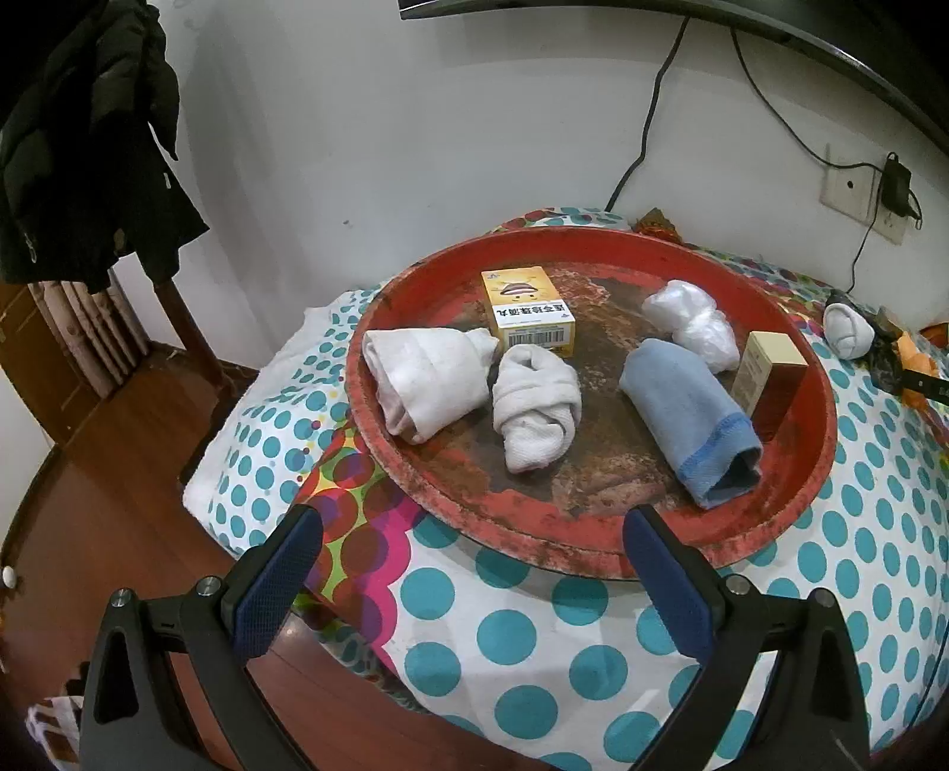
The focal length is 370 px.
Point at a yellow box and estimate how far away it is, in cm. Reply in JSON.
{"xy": [528, 309], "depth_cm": 23.4}
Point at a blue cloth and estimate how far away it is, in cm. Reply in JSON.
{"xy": [710, 443], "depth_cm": 14.0}
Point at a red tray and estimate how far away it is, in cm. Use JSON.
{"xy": [558, 518], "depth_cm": 16.3}
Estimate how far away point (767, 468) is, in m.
0.16
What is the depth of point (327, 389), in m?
0.39
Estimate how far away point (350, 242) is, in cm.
60.9
